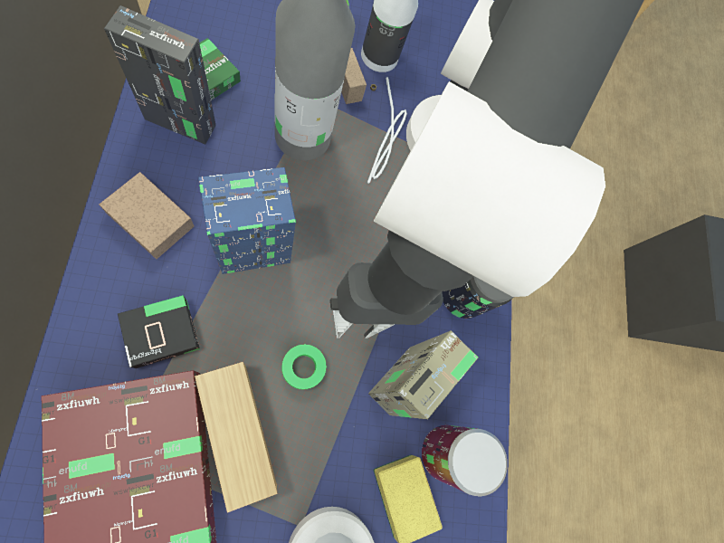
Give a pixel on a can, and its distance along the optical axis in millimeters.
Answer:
[465,459], 541 millimeters

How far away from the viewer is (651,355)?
1601 millimetres

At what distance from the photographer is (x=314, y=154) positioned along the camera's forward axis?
0.71m

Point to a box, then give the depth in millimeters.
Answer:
(249,218), 513 millimeters

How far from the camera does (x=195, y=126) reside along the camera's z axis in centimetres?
66.2

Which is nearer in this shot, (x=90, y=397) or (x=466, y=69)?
(x=90, y=397)

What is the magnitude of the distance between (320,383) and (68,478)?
0.995 ft

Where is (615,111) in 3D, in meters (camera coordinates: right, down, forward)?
(1.021, -0.642, 1.870)

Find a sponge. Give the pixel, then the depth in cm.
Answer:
[407,499], 58.7 cm

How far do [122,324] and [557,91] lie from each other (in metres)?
0.55

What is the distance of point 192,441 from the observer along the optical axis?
1.767ft

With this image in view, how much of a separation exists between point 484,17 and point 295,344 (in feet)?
1.55

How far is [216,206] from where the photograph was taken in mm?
510

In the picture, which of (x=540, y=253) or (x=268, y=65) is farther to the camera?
(x=268, y=65)

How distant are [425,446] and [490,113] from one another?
0.48m

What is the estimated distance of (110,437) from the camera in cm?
52.4

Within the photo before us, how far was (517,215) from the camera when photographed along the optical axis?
26.2 cm

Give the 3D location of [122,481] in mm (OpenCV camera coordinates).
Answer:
(-265, 232, 515)

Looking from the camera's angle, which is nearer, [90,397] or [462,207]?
[462,207]

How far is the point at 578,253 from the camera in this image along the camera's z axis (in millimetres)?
1657
